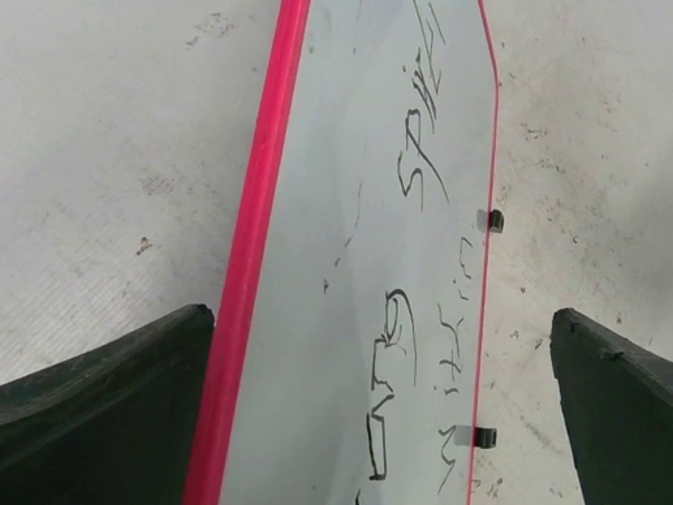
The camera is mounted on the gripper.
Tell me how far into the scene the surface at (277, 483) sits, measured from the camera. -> Around 5.0 inches.
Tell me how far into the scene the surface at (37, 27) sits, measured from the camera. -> Around 13.8 inches.
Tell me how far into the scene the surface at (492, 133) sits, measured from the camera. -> Around 16.9 inches.
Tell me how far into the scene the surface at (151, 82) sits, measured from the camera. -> Around 14.5 inches.
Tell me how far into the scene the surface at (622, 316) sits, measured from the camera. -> Around 18.8 inches.
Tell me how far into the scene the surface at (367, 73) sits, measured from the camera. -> Around 7.1 inches.
